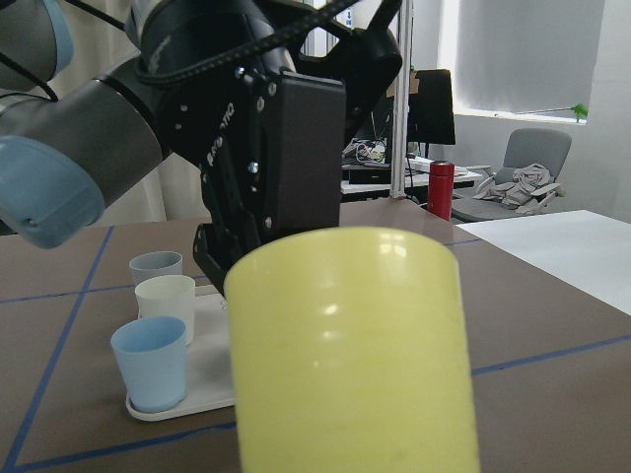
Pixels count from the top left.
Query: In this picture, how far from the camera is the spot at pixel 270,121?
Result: around 169 mm
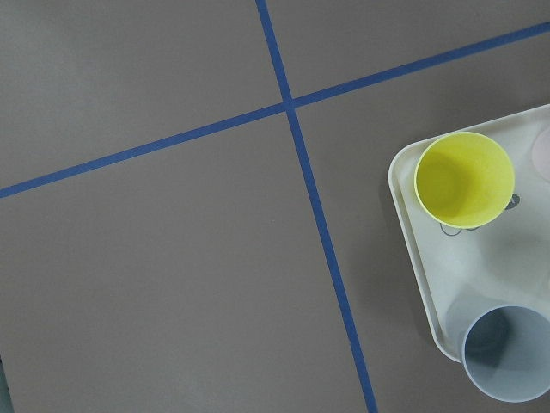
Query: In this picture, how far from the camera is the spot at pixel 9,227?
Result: around 457 mm
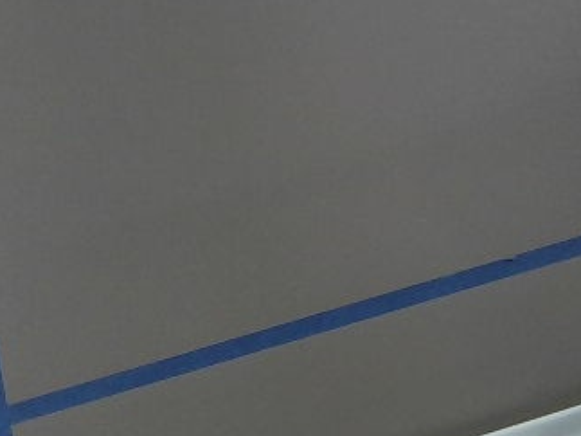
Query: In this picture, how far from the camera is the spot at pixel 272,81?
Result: around 460 mm
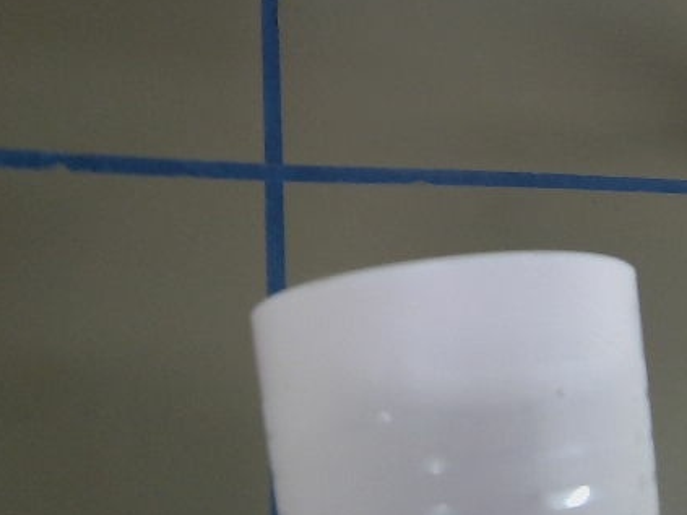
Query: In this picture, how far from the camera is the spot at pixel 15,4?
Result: around 380 mm
